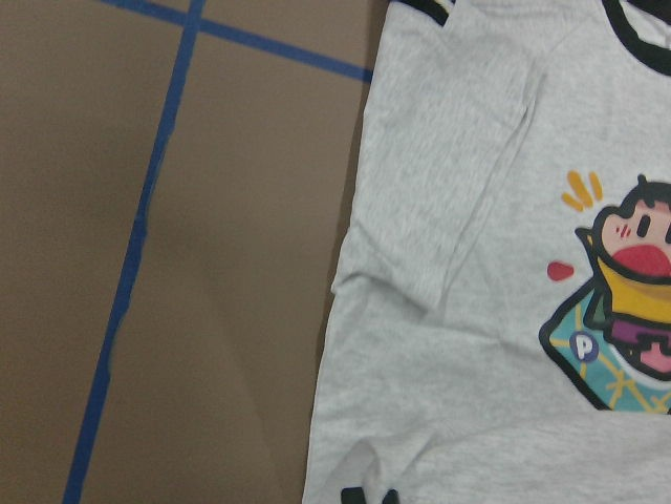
**In this picture, how far from the camera is the point at 232,186? [centimetres] Number only.**
33.2

**From where this photo was taken, how far away is the point at 644,277? [centimetres] Number only.**
38.9

**Is distance camera to the point at 141,305 smaller than 60 centimetres? Answer yes or no.**
yes

**Q: distance between the point at 232,186 and the point at 117,81? [centimetres] Number only.**
10.0

**What distance is there between the point at 644,277 and the point at 141,305? [centimetres] Number only.**
38.1

**Is the point at 45,51 less than 20 centimetres from the camera? Answer yes or no.**
no

**What's the depth of the point at 117,81 in this frame? [centimetres] Number only.**
32.1

**Is the point at 92,212 at less than 20 centimetres from the camera? Answer yes or no.**
no

